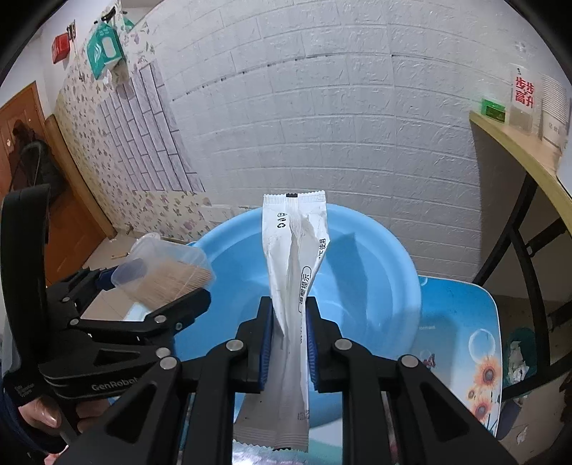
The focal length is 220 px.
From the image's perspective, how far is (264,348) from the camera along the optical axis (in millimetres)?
81

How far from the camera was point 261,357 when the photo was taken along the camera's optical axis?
76 mm

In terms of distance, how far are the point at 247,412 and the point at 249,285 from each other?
23.1 cm

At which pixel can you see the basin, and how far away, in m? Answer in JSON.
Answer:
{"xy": [375, 272], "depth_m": 0.226}

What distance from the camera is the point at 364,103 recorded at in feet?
1.351

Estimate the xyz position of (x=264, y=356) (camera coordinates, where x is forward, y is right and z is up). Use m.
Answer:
(0.079, -0.009, -0.044)

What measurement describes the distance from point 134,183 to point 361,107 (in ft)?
4.007

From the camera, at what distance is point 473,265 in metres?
0.576

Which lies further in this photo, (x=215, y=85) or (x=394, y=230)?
(x=394, y=230)

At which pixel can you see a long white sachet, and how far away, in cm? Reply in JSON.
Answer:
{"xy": [291, 257], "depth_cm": 13.4}

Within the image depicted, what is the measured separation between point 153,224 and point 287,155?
1.133 m

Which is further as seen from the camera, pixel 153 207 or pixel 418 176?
pixel 153 207

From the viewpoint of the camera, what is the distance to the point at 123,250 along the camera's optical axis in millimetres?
1478

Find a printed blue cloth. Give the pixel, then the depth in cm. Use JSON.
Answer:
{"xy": [461, 339], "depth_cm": 19.1}

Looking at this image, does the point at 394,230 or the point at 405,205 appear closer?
the point at 405,205

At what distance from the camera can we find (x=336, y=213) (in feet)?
0.862

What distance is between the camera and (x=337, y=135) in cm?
50.3

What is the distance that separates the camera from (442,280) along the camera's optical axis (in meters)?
0.260

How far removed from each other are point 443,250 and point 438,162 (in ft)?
1.050

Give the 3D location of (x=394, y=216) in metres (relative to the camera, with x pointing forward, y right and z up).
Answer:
(0.603, 0.327, 0.088)
